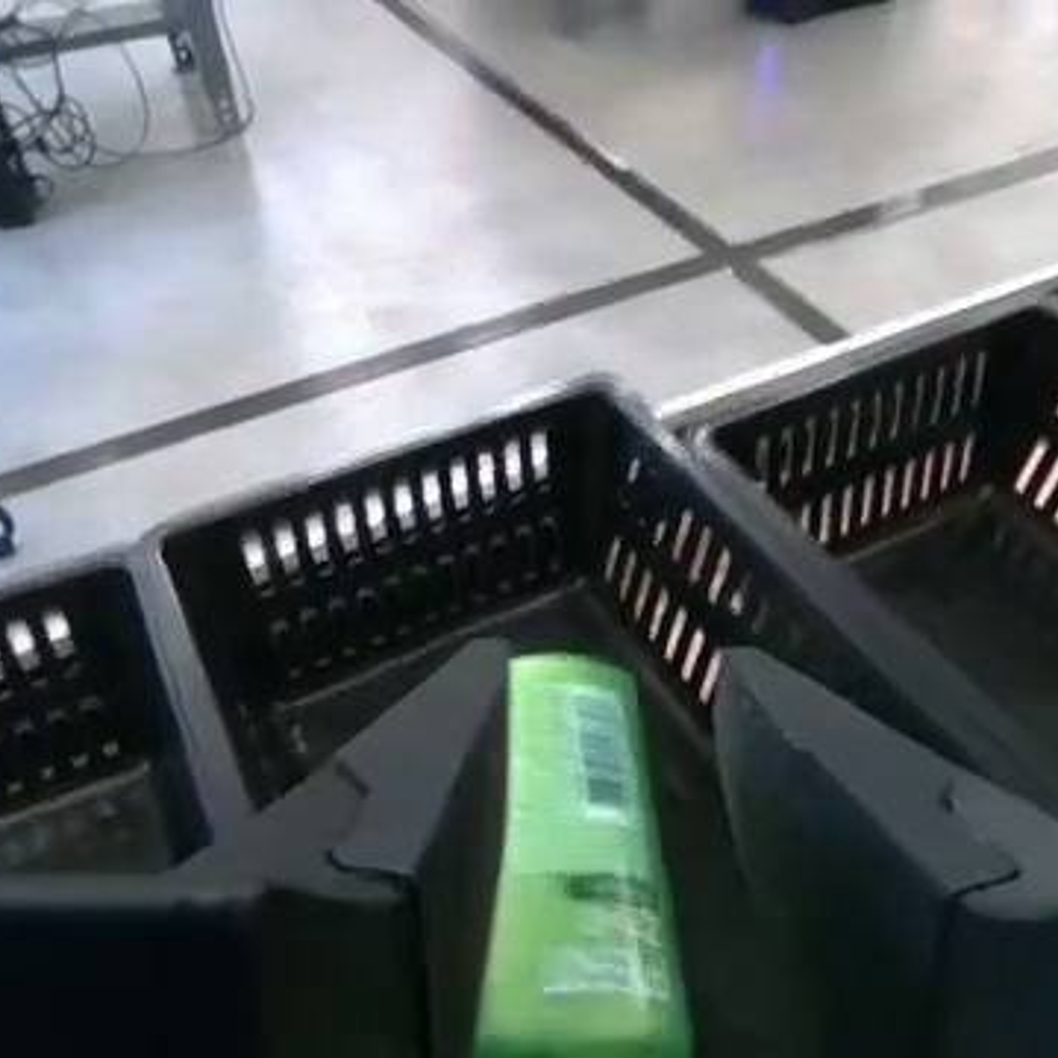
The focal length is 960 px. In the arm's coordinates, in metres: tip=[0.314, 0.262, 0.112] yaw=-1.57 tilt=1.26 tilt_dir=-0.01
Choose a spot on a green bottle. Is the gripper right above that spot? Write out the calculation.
Green bottle: pixel (577, 853)
Spot straight below the gripper: (584, 1003)
Gap right in the image ≈ 0.000 m
Gap up in the image ≈ 0.025 m
Image right, in the arm's axes = (cos(yaw), sin(yaw)) = (cos(-1.57), sin(-1.57)) = (0.001, -1.000)
Image up, in the arm's axes = (-sin(yaw), cos(yaw)) = (1.000, 0.001)
Move = gap right × image right + gap up × image up = 0.000 × (0.001, -1.000) + 0.025 × (1.000, 0.001) = (0.025, 0.000) m
New position = tip + move = (0.314, 0.262) + (0.025, 0.000) = (0.339, 0.262) m
Length of the move = √(0.025² + 0.000²) = 0.025 m
Lined up (within 0.02 m)? 0.025 ≥ 0.02, so no
